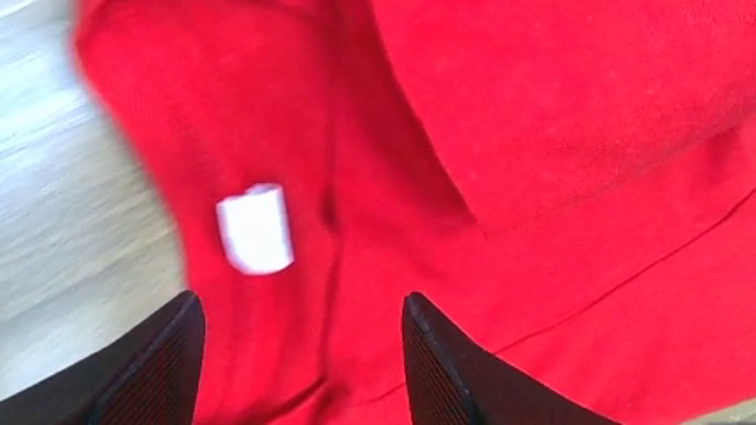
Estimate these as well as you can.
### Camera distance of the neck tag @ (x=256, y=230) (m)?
The neck tag @ (x=256, y=230) sits about 0.206 m away.

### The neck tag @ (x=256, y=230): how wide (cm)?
Approximately 2.1 cm.

